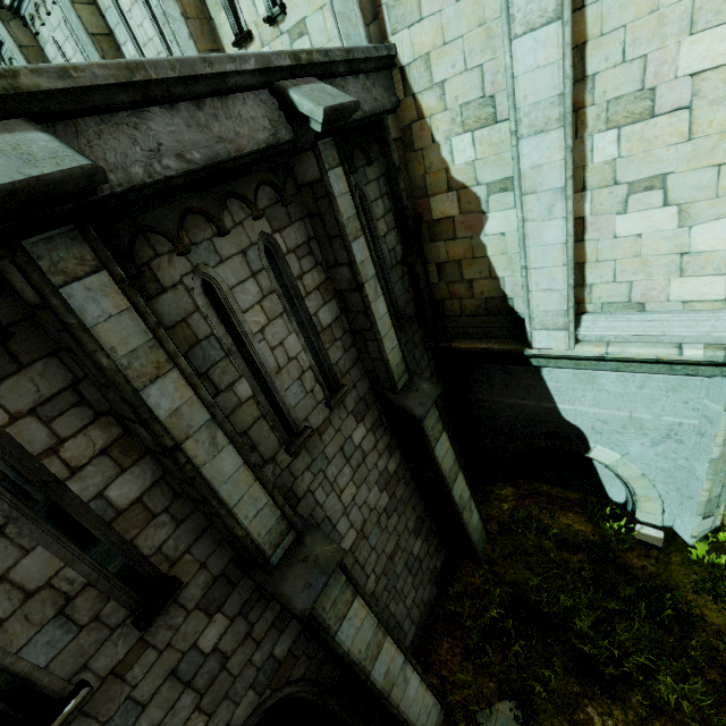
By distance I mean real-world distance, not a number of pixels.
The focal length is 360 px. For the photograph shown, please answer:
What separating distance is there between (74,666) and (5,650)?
24.2 inches

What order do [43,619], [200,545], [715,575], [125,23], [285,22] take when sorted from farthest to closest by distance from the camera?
[125,23]
[715,575]
[285,22]
[200,545]
[43,619]

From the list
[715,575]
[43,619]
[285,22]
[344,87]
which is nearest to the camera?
[43,619]

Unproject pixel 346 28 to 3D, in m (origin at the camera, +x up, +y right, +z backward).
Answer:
(5.12, -0.25, -5.56)

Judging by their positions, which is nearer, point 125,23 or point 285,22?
point 285,22

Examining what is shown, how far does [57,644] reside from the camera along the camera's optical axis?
301 cm

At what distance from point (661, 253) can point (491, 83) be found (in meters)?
3.57

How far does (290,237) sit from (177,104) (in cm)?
178

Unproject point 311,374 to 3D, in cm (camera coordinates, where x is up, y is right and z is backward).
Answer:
(-17, -74, -521)

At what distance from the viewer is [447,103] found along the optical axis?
5.83 metres

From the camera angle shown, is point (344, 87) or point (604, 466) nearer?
point (344, 87)

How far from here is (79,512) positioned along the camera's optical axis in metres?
3.08

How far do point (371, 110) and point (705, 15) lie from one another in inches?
157

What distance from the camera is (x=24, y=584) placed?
2.82m

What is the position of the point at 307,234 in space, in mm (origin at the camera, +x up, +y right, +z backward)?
(1776, -759, -5008)

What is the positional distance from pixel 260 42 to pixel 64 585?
29.2 feet

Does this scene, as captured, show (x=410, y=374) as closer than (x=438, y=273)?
Yes

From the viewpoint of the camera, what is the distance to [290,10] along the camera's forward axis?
6340 mm

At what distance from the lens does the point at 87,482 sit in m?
3.12

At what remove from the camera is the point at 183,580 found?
3850 millimetres

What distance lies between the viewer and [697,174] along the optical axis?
475 centimetres

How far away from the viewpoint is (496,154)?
5.84 m

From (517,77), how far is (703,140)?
8.03ft
